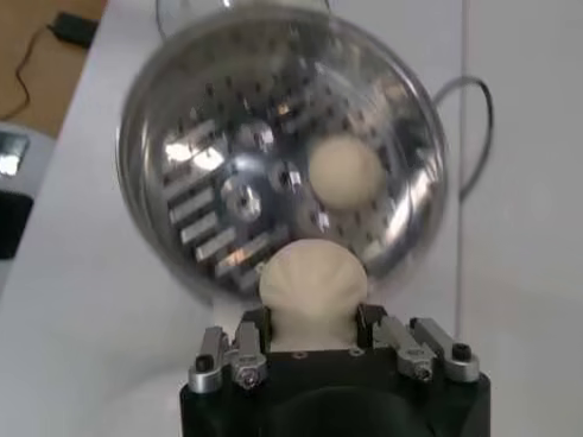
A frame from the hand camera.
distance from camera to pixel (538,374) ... 51.1 centimetres.
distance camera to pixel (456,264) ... 57.8 centimetres.
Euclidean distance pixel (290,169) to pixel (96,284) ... 28.7 centimetres.
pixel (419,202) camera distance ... 38.7 centimetres.
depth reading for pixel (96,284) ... 48.7 centimetres.
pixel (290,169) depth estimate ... 41.4 centimetres.
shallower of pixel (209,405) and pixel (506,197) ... Pixel (209,405).
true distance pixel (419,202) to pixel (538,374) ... 32.6 centimetres.
